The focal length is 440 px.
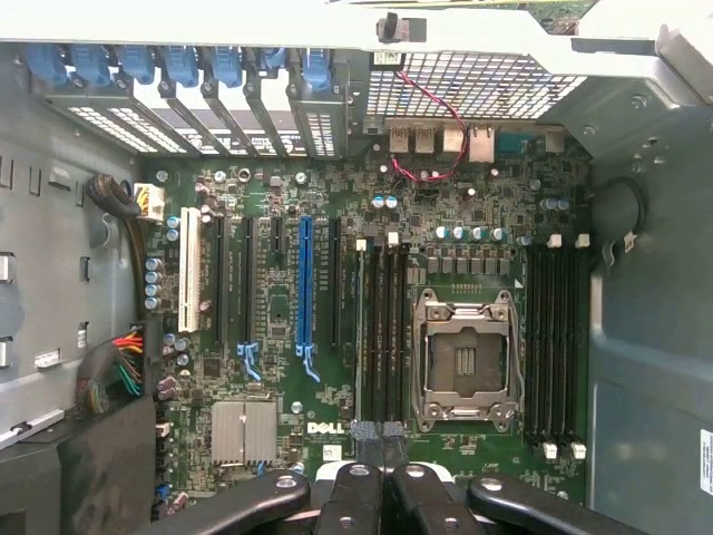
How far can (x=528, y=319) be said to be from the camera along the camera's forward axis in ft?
1.061

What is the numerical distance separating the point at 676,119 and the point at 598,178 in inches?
4.23

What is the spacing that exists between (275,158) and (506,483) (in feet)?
0.915

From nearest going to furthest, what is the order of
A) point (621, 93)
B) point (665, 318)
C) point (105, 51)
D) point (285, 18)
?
point (285, 18)
point (105, 51)
point (621, 93)
point (665, 318)

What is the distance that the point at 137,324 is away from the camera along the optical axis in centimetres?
29.7

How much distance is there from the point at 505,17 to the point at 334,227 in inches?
6.83

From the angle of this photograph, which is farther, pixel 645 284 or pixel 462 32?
pixel 645 284

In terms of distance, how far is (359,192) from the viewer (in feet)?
1.062

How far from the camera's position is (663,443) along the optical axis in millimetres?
249

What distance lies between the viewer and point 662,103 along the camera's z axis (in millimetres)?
202

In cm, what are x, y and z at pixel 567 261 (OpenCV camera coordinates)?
(15.7, -0.8, 32.3)

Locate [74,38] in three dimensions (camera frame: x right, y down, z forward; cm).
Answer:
(-11.1, -9.2, 17.1)

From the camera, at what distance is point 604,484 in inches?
11.99

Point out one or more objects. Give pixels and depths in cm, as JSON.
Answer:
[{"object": "empty CPU socket", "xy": [462, 362], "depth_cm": 32.2}]

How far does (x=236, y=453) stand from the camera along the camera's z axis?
1.024 feet

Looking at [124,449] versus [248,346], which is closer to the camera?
[124,449]

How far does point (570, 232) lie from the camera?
0.325m

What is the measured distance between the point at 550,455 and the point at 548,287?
0.119 m
